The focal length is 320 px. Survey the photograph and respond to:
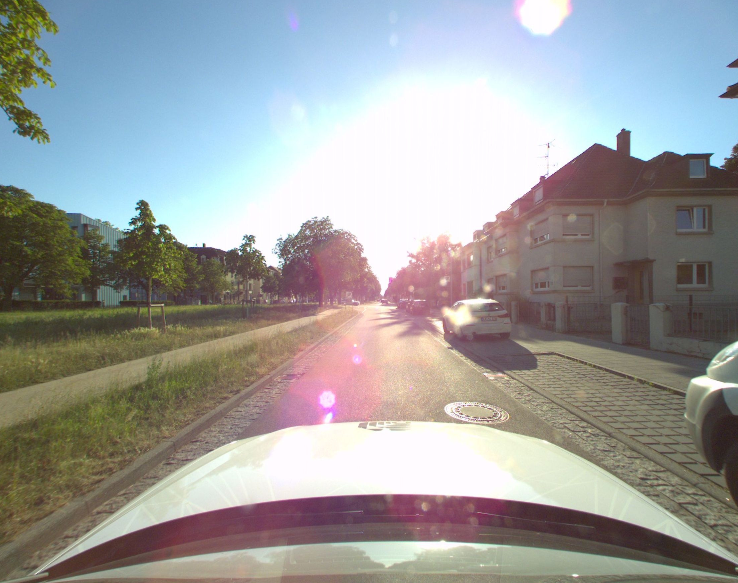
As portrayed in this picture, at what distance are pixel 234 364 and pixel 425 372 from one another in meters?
3.97

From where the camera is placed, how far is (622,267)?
723 inches

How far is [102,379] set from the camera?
5.53 meters

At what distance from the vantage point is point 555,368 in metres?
6.66

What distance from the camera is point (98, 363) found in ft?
23.0

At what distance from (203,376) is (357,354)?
3.93 meters

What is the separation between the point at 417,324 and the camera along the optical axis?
18.3 m

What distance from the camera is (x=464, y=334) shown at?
11.3 meters

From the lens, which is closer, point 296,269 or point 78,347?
point 78,347

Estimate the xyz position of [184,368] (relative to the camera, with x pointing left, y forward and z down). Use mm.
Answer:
(3280, 5857, 1359)

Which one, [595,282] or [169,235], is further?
[595,282]

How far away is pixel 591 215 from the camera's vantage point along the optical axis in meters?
18.7

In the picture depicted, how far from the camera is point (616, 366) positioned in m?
6.31

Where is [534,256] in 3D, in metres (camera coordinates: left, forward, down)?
(-11.06, 21.20, -2.29)

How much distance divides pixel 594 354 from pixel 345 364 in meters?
6.03

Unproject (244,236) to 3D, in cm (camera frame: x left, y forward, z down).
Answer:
(768, 2050, -336)

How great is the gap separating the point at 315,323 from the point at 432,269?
4959 cm

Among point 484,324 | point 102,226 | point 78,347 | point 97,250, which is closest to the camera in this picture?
point 78,347

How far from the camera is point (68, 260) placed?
95.0ft

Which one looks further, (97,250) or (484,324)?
(97,250)

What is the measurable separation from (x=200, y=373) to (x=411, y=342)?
691 cm

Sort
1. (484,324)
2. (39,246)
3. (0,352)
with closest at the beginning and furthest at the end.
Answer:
(0,352)
(484,324)
(39,246)

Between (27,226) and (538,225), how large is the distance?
4015 centimetres
